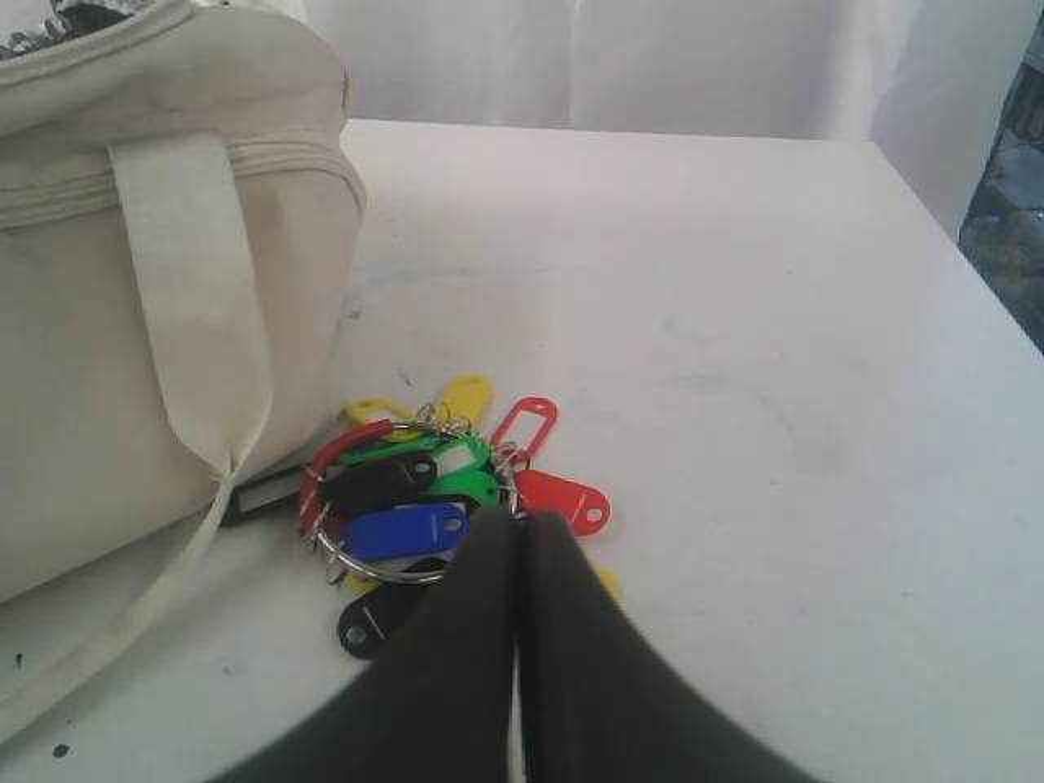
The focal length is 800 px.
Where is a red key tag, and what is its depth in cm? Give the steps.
Location: (581, 504)
Opposite edges: (517, 486), (608, 519)
Size in pixels = √((608 − 517)² + (519 − 486)²) = 97 px
Real size ≈ 4.2 cm
Depth = focal length × real size / size in pixels = 800 × 4.2 / 97 = 34.6 cm
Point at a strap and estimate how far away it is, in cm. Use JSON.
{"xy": [186, 229], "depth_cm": 29.6}
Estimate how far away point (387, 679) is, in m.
0.073
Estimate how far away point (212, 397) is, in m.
0.308
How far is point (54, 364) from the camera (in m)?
0.287
